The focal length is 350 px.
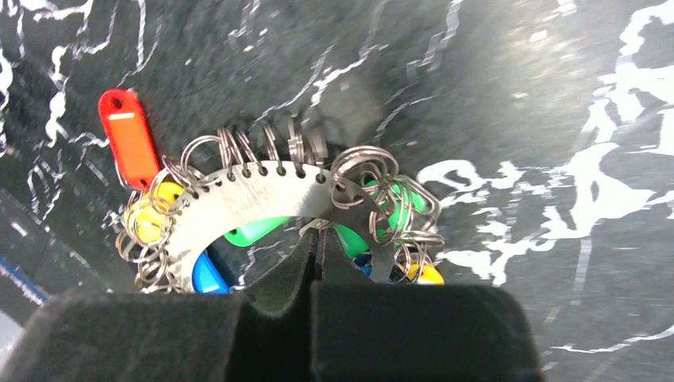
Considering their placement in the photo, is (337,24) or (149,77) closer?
(337,24)

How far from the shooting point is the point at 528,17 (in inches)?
4.11

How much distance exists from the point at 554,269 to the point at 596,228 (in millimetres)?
22

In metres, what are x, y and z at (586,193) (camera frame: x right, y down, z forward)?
(0.087, 0.000, 0.119)

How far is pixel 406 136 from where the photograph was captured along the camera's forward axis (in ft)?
0.425

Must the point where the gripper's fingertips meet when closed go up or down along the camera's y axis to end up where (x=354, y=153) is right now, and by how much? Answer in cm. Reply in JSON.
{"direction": "up", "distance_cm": 3.3}

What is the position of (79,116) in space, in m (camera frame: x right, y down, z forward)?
(-0.131, -0.040, 0.173)

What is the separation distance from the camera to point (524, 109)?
115 mm

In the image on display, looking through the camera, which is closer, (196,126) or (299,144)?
(299,144)

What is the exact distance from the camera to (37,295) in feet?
0.836

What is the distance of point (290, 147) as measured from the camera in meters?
0.135

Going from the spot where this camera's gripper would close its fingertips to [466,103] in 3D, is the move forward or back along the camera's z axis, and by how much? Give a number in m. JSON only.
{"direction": "back", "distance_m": 0.030}

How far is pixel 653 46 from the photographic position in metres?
0.099

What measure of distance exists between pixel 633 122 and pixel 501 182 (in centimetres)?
4.2

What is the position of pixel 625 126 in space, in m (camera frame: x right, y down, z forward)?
(0.091, -0.022, 0.108)

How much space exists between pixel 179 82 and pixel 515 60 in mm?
132

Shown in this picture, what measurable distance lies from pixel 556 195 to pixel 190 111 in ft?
0.498

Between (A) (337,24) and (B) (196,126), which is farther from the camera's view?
(B) (196,126)

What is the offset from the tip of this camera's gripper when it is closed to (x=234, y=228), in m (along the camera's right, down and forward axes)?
(-0.038, -0.003, 0.004)

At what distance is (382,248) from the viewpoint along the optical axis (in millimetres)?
140

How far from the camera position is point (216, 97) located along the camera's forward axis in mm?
146

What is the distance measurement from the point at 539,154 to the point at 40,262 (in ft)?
1.024

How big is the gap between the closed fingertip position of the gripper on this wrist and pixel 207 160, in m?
0.064

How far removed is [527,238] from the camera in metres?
0.131
